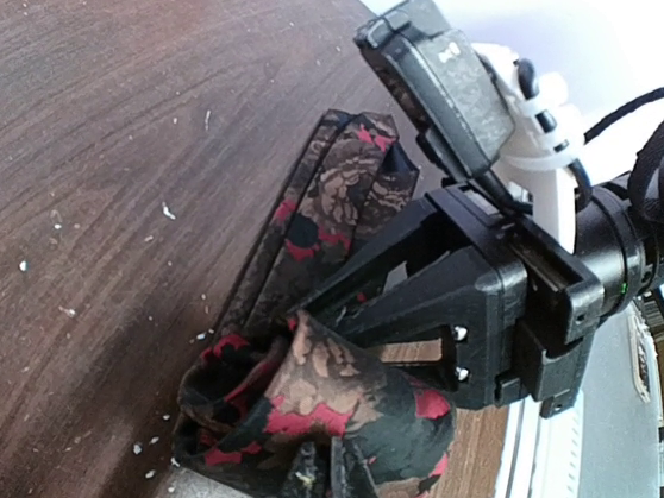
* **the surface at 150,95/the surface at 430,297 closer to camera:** the surface at 430,297
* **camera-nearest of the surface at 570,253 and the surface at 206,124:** the surface at 570,253
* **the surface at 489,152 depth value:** 10.7 cm
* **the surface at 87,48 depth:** 17.0 cm
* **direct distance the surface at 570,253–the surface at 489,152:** 4.3 cm
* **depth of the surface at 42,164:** 13.5 cm
